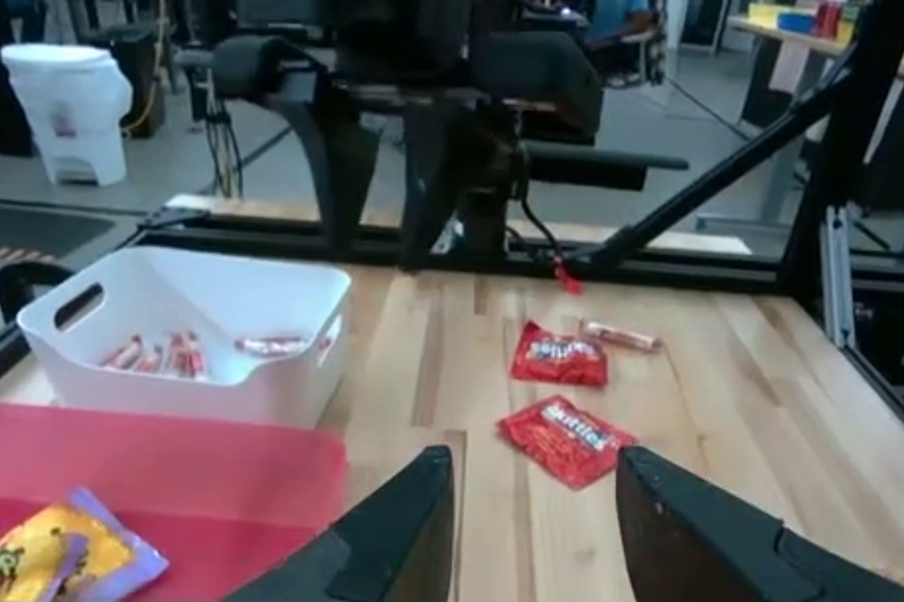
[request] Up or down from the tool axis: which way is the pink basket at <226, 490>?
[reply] For pointing at the pink basket at <226, 490>, the required vertical shift in the gripper's own frame is down.
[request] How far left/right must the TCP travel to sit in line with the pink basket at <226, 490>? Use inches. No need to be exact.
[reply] I'd say 6 inches to the left.
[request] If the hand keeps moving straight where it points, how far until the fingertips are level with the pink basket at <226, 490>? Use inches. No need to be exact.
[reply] It's 9 inches.
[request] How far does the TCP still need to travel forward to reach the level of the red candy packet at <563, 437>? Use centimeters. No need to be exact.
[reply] 32 centimeters.
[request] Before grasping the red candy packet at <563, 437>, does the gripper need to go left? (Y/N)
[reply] N
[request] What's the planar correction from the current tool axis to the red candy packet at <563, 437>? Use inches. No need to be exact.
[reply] It's 2 inches to the right and 6 inches down in the gripper's frame.
